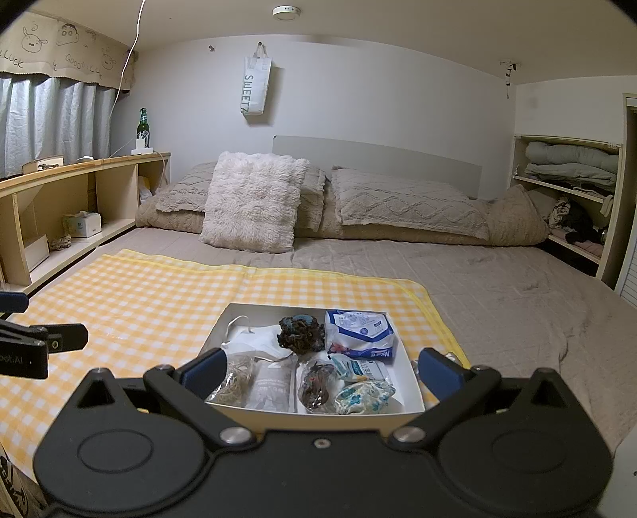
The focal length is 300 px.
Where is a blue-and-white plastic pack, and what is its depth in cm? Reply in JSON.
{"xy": [352, 333], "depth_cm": 49.7}
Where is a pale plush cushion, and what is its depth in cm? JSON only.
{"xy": [366, 197], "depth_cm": 117.1}
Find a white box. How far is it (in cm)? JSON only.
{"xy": [405, 405], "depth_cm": 39.7}
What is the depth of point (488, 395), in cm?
7.1
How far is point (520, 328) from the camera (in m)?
0.611
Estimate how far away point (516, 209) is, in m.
1.257
